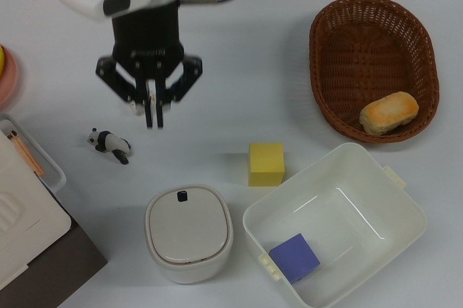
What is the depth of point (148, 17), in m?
0.51
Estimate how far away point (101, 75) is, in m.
0.58
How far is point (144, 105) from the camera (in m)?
0.62
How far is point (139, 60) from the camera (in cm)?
56.4
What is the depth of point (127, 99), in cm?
60.3
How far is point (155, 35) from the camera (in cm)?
52.2
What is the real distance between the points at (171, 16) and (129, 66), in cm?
8.7
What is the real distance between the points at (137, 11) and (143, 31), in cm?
2.2
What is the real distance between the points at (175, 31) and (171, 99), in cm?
9.5
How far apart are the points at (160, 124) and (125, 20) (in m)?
0.16
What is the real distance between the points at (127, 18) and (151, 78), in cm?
9.4
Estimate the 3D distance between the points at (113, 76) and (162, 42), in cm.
9.0
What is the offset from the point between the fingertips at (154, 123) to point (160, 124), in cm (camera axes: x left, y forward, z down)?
-1.0, -1.1, 0.3
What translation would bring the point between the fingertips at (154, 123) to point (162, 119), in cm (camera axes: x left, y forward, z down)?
-1.2, -1.1, -0.3
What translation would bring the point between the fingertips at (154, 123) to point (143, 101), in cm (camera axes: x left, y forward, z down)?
0.8, -4.1, -2.4
